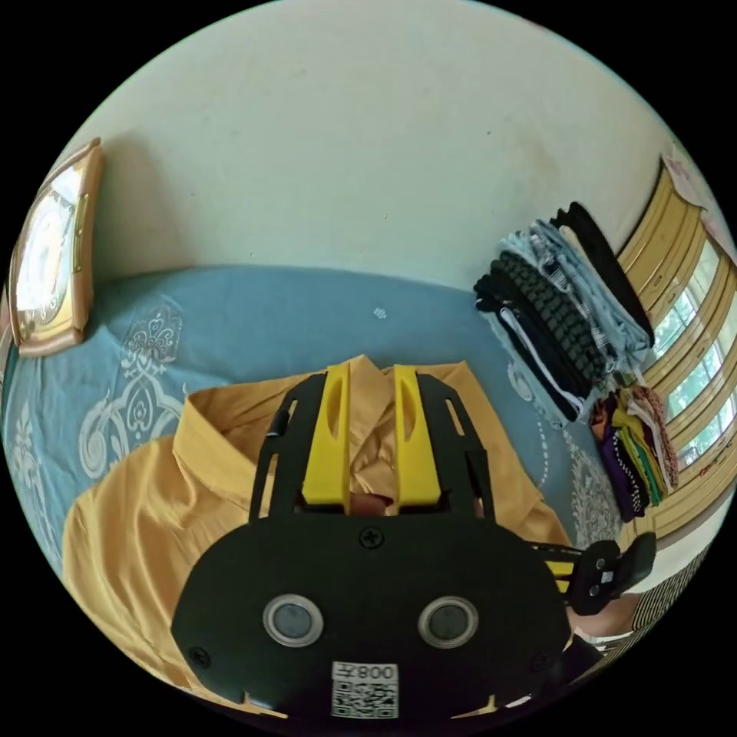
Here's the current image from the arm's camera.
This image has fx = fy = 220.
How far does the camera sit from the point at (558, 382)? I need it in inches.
16.2in
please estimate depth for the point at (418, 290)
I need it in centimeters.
51.5cm
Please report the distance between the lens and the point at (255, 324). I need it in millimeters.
305mm
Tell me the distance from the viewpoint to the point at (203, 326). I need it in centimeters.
27.1cm
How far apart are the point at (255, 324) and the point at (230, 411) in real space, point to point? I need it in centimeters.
15.1cm
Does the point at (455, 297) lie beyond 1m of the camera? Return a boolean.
false
